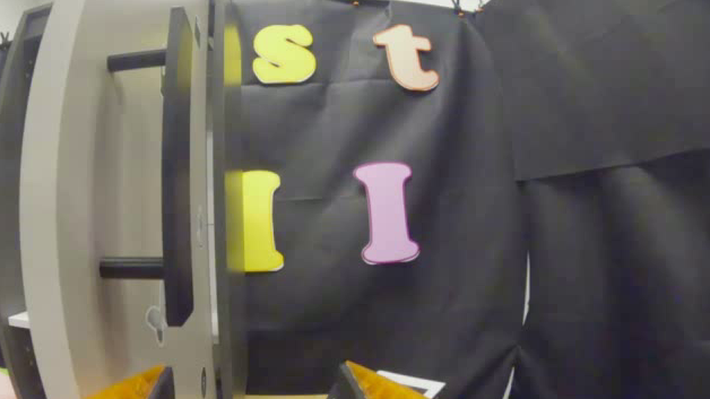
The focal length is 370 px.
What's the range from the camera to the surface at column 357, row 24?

That's 109.1 centimeters.

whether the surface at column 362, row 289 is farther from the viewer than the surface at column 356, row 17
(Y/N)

N

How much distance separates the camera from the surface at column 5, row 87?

It's 35.2 centimeters away.

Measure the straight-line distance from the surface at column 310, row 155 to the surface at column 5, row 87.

75.9 centimeters or so.

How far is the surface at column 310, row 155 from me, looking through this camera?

It's roughly 98.1 centimeters from the lens.

